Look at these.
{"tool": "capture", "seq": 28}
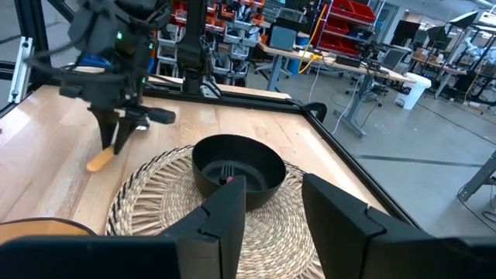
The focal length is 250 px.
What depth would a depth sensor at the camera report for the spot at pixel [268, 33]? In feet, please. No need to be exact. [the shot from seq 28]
8ft
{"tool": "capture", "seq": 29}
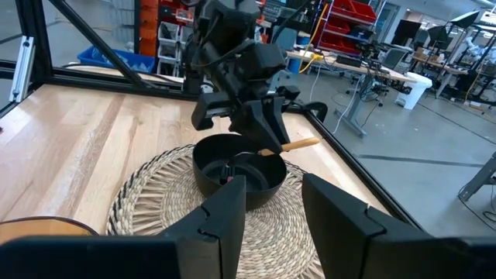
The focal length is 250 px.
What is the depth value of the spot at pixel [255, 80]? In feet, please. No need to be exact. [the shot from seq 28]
12ft
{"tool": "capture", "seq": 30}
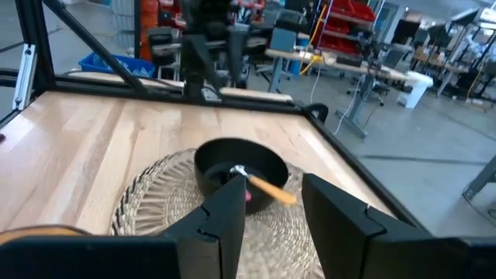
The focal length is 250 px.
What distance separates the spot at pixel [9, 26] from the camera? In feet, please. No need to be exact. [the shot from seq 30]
11ft
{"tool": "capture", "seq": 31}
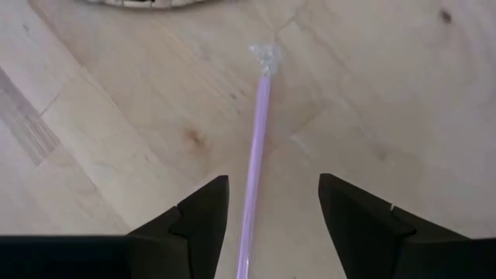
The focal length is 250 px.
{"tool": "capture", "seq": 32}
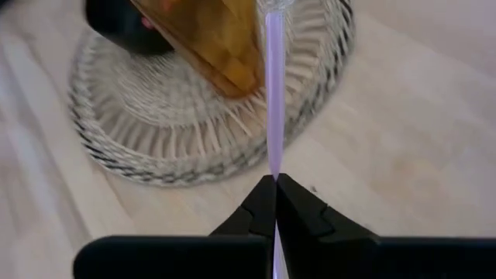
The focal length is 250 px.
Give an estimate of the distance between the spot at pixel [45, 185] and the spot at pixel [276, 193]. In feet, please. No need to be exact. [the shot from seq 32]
1ft
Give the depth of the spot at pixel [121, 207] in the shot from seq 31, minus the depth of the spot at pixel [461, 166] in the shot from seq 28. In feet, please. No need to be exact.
-9ft
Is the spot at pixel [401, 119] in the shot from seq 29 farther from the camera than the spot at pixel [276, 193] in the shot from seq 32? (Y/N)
Y
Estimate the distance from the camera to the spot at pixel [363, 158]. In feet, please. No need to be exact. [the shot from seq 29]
8ft
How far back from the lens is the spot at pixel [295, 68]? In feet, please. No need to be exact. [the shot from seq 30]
13ft
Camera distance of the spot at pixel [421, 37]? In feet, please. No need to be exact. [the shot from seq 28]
16ft
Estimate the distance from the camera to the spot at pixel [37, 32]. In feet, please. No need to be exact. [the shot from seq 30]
2ft
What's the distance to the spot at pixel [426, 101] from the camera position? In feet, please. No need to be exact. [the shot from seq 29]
17ft
